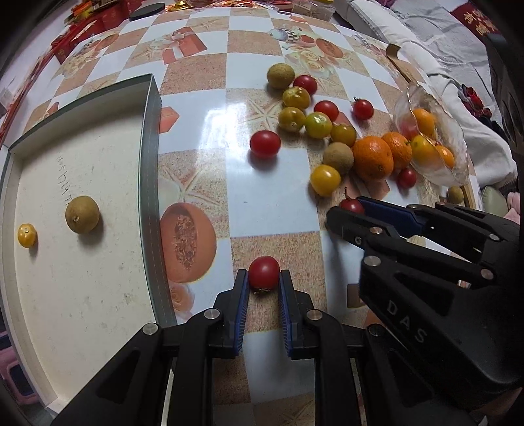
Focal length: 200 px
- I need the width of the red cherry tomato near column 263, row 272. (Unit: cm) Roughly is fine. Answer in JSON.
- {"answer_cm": 2}
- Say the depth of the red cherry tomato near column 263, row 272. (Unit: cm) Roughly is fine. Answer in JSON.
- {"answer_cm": 12}
